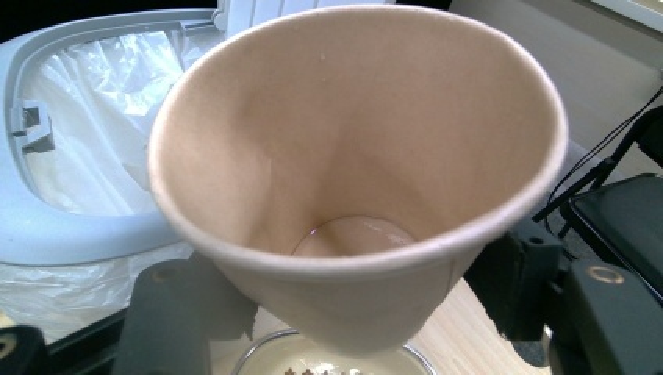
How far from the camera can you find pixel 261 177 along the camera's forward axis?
0.347ft

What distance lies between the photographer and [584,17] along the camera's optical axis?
117.7cm

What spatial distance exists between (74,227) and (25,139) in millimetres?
69

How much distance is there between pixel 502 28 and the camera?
141.7 centimetres

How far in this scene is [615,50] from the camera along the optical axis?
3.760ft

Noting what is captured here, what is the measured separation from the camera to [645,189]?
0.953 meters

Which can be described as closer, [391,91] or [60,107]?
[391,91]

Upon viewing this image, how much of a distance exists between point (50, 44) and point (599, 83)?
61.21 inches

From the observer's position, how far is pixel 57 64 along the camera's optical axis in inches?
8.54

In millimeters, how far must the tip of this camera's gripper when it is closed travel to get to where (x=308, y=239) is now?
46

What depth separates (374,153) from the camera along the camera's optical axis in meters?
0.125

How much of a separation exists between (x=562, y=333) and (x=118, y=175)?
0.284 meters

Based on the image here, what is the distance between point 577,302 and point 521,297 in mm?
12

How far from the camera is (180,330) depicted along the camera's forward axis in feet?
0.178

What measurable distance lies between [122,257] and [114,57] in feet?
0.572

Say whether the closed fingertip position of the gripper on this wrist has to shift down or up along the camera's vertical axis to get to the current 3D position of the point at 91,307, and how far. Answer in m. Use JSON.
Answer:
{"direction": "down", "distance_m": 0.042}

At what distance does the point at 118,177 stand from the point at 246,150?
0.704 ft

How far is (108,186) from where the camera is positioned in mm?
251

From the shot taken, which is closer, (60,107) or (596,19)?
(60,107)

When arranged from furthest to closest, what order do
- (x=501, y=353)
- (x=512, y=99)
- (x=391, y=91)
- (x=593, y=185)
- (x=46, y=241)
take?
(x=593, y=185)
(x=501, y=353)
(x=46, y=241)
(x=391, y=91)
(x=512, y=99)

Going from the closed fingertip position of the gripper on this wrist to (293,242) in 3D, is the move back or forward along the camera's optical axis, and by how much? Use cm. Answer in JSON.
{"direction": "forward", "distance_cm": 3.2}

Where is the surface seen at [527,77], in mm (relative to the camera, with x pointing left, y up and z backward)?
(-39, 22, -66)

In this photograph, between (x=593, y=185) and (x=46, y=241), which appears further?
(x=593, y=185)

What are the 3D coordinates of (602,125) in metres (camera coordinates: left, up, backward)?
(-1.021, 0.230, -1.265)

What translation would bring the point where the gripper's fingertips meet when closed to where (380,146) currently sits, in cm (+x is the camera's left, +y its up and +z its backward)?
(-0.9, 2.1, -0.7)

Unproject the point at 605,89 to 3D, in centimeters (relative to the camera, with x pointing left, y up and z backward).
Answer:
(-98.7, 34.9, -121.0)

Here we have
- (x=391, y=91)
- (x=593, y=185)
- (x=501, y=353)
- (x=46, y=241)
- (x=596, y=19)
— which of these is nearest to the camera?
(x=391, y=91)
